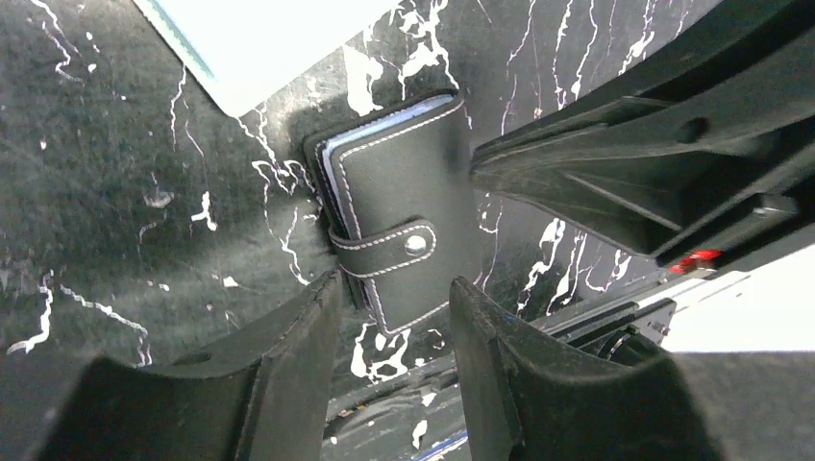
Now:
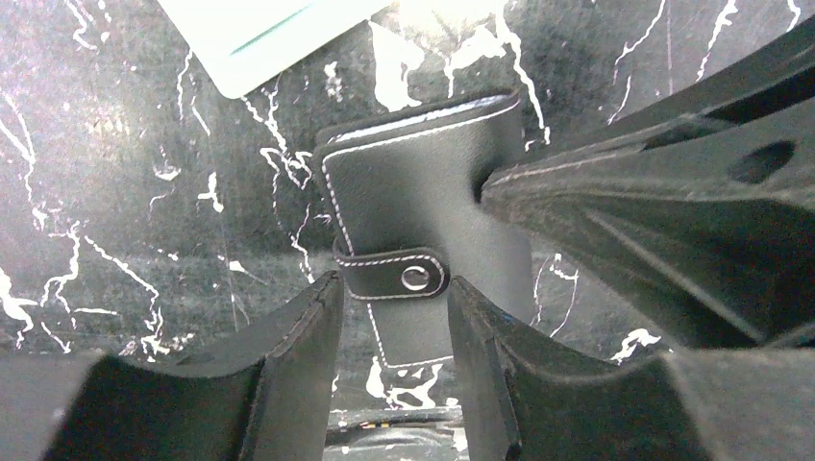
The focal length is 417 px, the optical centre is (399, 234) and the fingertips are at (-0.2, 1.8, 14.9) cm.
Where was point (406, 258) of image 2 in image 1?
[407, 230]
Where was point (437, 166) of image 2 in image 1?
[417, 154]
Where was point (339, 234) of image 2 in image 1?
[345, 224]
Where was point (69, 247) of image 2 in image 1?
[40, 303]
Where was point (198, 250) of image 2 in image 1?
[191, 273]
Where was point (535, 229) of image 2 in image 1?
[517, 191]
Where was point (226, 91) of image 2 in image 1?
[229, 111]
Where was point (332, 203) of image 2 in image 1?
[335, 198]
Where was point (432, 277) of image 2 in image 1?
[428, 242]
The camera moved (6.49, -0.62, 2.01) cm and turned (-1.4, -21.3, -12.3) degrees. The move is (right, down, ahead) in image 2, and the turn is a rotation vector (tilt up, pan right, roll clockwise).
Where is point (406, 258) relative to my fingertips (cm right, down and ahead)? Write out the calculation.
In image 1: (407, 230)
Lens distortion: small
Corrected for the turn = (407, 230) rotated by (1.4, 21.3, 12.3) degrees = (572, 239)
Shift in x = 572 - 406 = 166 px
Pixels from centre = 572 - 399 = 173 px
Depth = (focal length * move right - pixels from centre * move ahead) / shift = (417 * 6.49 - 173 * 2.01) / 166 = (2706.33 - 347.73) / 166 = 2358.6 / 166 = 14.2 cm
Right of the camera = (x - centre x) * depth / focal length = (406 - 399) * 14.2 / 417 = 0.2 cm
Down from the camera = (y - centre y) * depth / focal length = (258 - 234) * 14.2 / 417 = 0.8 cm
From the fingertips = (right, down, depth) - fingertips = (0.2, 0.8, 14.2) - (-0.2, 1.8, 14.9) = (0.4, -1.0, -0.7) cm
Between the fingers? maybe
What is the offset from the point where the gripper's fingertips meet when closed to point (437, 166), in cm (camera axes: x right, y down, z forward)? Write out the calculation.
In image 1: (417, 154)
Lens distortion: small
Corrected for the turn = (417, 154) rotated by (1.4, 21.3, 12.3) degrees = (603, 159)
Shift in x = 603 - 437 = 166 px
Pixels from centre = 603 - 399 = 204 px
Depth = (focal length * move right - pixels from centre * move ahead) / shift = (417 * 6.49 - 204 * 2.01) / 166 = (2706.33 - 410.04) / 166 = 2296.29 / 166 = 13.8 cm
Right of the camera = (x - centre x) * depth / focal length = (437 - 399) * 13.8 / 417 = 1.3 cm
Down from the camera = (y - centre y) * depth / focal length = (166 - 234) * 13.8 / 417 = -2.3 cm
From the fingertips = (right, down, depth) - fingertips = (1.3, -2.3, 13.8) - (-0.2, 1.8, 14.9) = (1.5, -4.1, -1.1) cm
Between the fingers? no
